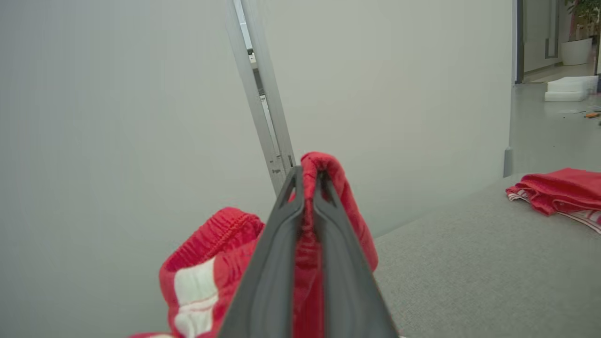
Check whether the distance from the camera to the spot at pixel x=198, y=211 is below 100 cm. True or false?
true

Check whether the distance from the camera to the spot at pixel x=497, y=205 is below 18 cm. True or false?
false

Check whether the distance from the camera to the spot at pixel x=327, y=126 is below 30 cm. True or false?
false

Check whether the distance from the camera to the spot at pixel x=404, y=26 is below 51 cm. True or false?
false

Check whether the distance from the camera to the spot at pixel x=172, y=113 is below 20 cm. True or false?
false

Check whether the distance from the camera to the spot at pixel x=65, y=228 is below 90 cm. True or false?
true

